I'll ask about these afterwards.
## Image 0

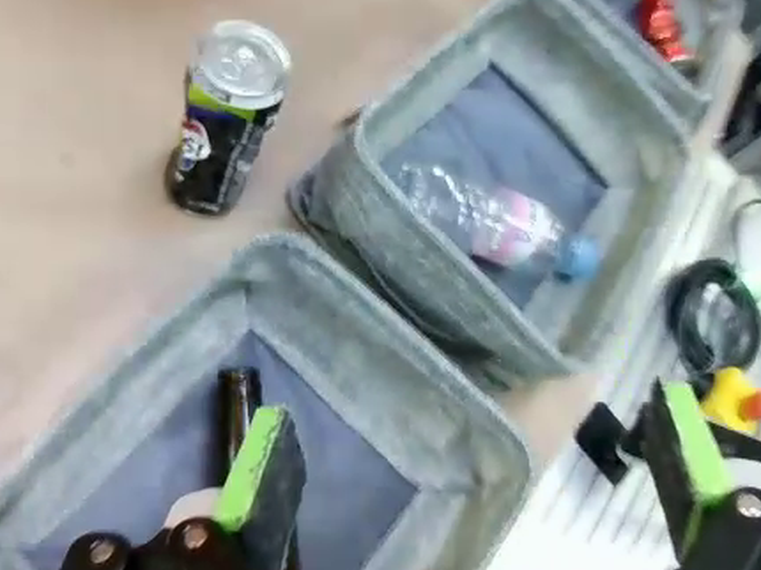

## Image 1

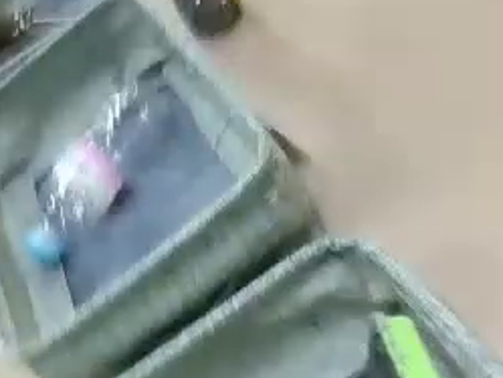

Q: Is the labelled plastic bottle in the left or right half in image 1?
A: left
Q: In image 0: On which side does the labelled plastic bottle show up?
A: right
